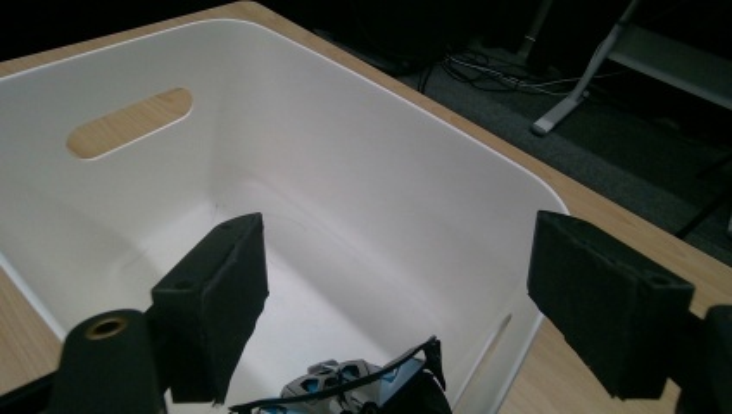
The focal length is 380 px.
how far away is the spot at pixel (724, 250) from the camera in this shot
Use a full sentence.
The camera depth at the spot at pixel (724, 250) is 125.6 cm.

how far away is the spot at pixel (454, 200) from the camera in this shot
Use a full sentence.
The camera depth at the spot at pixel (454, 200) is 22.8 cm.

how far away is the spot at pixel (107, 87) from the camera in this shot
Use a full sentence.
The camera depth at the spot at pixel (107, 87) is 21.6 cm.

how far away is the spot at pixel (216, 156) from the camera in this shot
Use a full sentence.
The camera depth at the spot at pixel (216, 156) is 31.4 cm.

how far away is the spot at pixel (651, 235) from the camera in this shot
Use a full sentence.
The camera depth at the spot at pixel (651, 235) is 37.9 cm.

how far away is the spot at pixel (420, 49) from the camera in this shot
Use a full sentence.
The camera depth at the spot at pixel (420, 49) is 160.0 cm.

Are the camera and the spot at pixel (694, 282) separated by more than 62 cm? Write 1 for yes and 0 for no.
0

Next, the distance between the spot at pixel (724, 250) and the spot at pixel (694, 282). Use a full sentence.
The actual distance between the spot at pixel (724, 250) and the spot at pixel (694, 282) is close to 128.3 cm.

